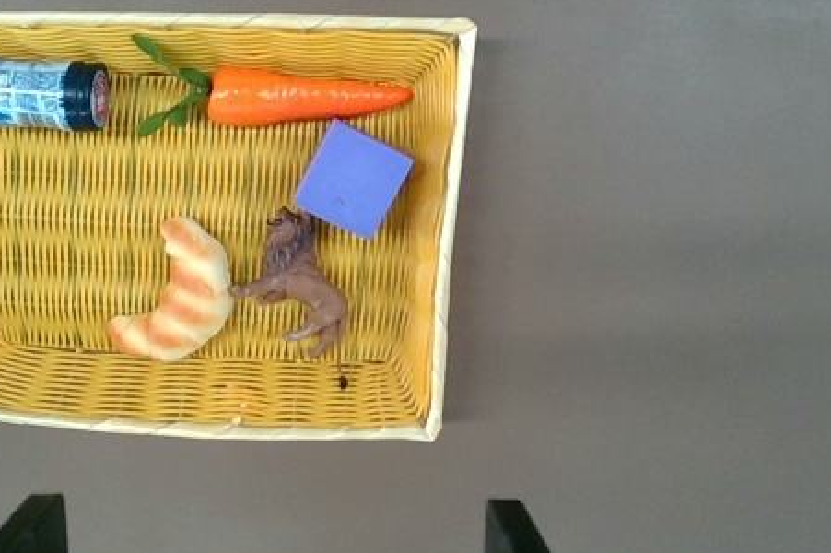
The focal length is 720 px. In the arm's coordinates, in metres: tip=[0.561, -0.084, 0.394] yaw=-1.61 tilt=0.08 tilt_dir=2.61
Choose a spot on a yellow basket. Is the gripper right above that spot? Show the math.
Yellow basket: at (444, 216)
Going straight down, the gripper lands at: (330, 239)
Offset right in the picture ~ 0.078 m
Offset up in the picture ~ 0.024 m
Picture right, in the arm's axes = (cos(yaw), sin(yaw)) = (cos(-1.61), sin(-1.61)) = (-0.039, -0.999)
Picture up, in the arm's axes = (-sin(yaw), cos(yaw)) = (0.999, -0.039)
Move = offset right * picture right + offset up * picture up = 0.078 * (-0.039, -0.999) + 0.024 * (0.999, -0.039) = (0.021, -0.079) m
Target = tip + move = (0.561, -0.084) + (0.021, -0.079) = (0.582, -0.163) m
Length of the move = sqrt(0.021**2 + (-0.079)**2) = 0.082 m
Lined up (within 0.02 m)? 0.082 >= 0.02, so no
